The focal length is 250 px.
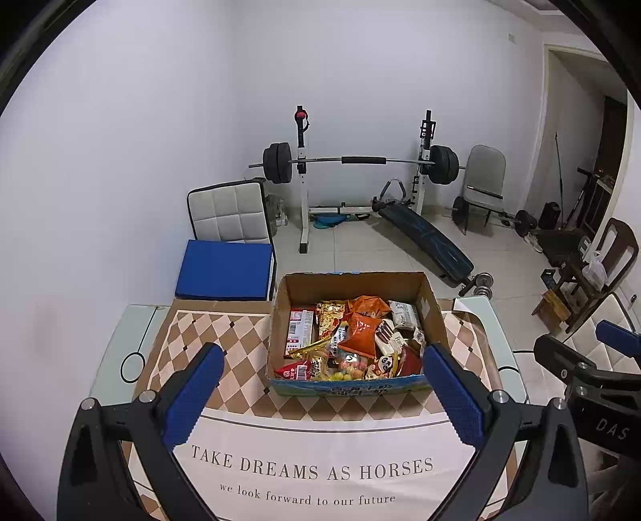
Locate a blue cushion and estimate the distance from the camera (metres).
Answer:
[226, 269], 1.058 metres

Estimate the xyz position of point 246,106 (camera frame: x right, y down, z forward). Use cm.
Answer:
(-62.8, -134.6, 161.5)

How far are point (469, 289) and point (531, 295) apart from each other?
0.654 metres

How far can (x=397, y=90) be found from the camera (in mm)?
1521

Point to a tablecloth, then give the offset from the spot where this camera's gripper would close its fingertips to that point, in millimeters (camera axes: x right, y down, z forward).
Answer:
(309, 473), offset (-26, 340, 210)

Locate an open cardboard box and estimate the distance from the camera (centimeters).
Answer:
(432, 305), 50.4 centimeters

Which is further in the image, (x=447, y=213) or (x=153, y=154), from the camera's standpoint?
(x=447, y=213)

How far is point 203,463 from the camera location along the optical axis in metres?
0.336

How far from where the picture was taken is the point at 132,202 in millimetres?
662

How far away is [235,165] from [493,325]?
73.41 inches

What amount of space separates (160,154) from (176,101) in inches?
11.83

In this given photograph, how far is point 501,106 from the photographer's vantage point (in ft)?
4.699

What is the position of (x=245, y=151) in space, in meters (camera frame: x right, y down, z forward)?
(-0.666, -1.018, 1.852)

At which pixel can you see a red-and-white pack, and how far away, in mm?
(299, 333), 561 mm

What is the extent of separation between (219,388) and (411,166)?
86.01 inches

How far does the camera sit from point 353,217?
2.334 m

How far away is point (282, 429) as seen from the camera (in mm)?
410

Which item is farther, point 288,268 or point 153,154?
point 288,268

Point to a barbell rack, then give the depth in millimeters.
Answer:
(361,160), 1715 millimeters

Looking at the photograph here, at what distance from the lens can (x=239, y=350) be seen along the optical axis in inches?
21.58

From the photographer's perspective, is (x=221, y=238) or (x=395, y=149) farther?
(x=395, y=149)

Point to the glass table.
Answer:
[114, 341]

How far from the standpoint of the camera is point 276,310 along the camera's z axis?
1.666 feet
